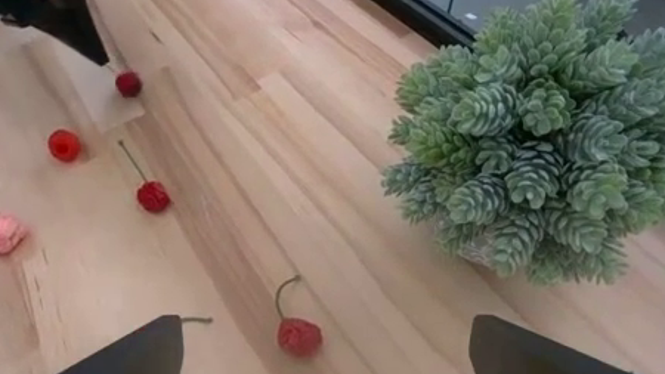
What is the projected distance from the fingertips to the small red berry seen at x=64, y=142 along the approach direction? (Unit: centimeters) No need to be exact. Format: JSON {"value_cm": 28}
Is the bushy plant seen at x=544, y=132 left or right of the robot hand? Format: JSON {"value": "right"}
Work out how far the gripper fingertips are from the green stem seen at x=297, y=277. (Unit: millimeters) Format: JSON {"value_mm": 197}
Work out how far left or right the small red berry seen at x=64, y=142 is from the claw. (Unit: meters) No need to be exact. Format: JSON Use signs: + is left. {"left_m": 0.19}
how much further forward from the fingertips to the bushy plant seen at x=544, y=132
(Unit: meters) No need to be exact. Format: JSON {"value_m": 0.10}
